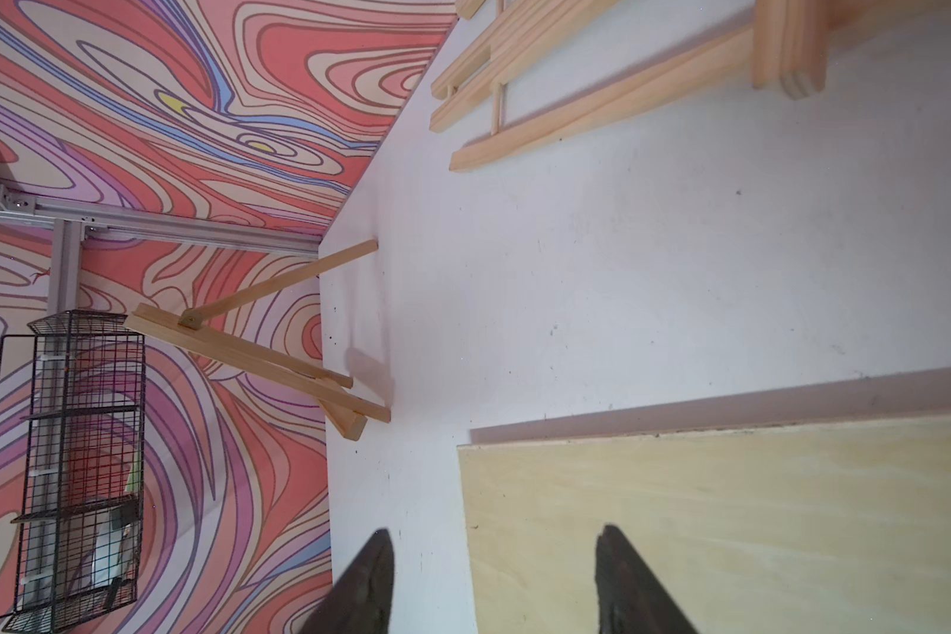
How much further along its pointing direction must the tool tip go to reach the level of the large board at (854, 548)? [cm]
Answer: Around 3.4 cm to go.
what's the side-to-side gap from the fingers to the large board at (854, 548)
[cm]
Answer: Something like 13.0 cm to the right.
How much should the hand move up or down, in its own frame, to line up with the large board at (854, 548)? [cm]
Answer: Go 4.6 cm down.
